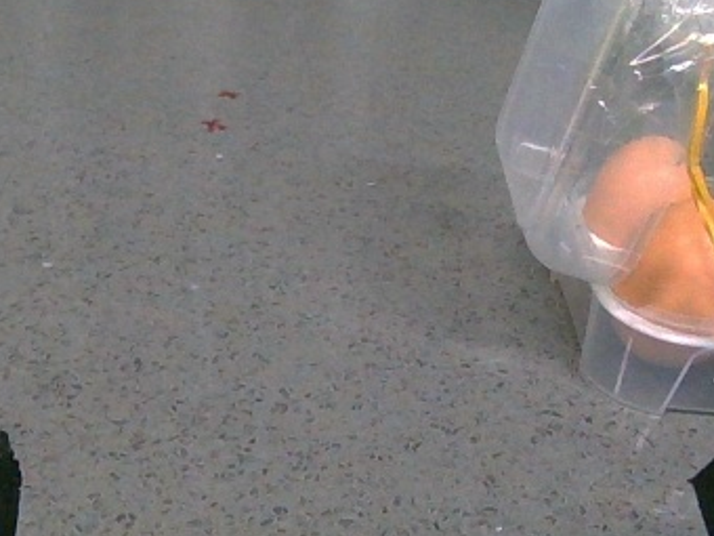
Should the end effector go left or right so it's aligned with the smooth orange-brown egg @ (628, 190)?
Right
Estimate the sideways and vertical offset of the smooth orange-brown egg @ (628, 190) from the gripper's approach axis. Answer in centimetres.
8.5 cm right; 2.1 cm down
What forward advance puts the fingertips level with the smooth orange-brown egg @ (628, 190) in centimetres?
13.3 cm
